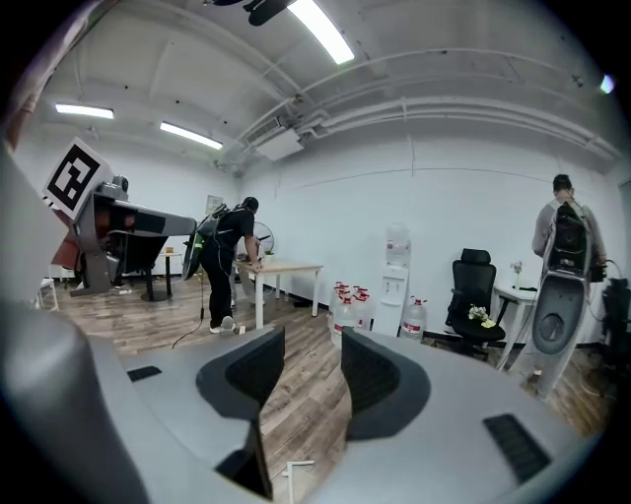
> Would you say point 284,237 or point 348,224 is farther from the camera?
point 284,237
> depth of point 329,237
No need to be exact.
approximately 2.3 meters
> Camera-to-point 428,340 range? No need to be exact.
approximately 1.4 meters
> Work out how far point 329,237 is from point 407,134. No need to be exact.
approximately 1.9 meters
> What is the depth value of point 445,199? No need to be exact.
approximately 1.4 meters
